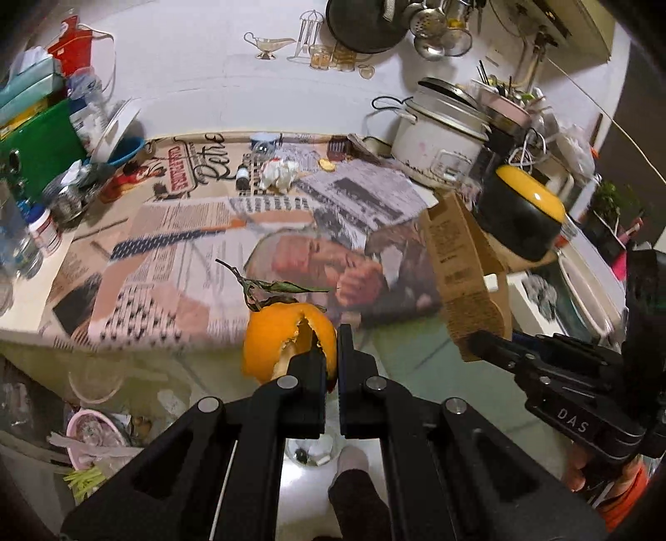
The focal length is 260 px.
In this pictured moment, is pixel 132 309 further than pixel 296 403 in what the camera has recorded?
Yes

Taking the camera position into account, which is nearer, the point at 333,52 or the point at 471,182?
the point at 333,52

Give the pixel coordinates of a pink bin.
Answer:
(96, 433)

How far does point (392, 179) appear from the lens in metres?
0.636

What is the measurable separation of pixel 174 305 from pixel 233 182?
0.302 meters

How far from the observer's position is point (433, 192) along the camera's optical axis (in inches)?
25.44

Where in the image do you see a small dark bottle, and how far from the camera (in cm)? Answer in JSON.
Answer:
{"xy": [240, 182], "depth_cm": 45.5}

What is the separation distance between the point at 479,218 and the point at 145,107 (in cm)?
90.9

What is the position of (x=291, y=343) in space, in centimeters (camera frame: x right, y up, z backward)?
(-2.0, -3.6, -11.9)

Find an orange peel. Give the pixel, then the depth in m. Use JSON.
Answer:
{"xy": [283, 346], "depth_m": 0.120}

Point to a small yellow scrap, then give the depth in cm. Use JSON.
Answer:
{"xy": [328, 165], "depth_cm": 59.9}

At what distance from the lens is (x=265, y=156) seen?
58.5cm

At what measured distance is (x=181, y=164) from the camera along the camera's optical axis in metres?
0.502

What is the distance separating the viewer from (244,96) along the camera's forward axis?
1.753 feet

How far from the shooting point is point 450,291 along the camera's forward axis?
167 mm

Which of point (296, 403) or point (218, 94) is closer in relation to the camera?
point (296, 403)

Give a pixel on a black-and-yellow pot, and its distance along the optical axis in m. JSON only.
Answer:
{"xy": [525, 212], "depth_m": 0.443}

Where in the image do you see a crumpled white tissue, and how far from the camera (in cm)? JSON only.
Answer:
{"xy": [279, 175], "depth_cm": 44.7}

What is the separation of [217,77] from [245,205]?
0.396 meters

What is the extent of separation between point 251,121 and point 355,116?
301mm

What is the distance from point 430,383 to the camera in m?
0.656

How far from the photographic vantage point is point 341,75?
55.8 centimetres

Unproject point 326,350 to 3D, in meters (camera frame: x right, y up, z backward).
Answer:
(-0.003, -0.036, -0.108)
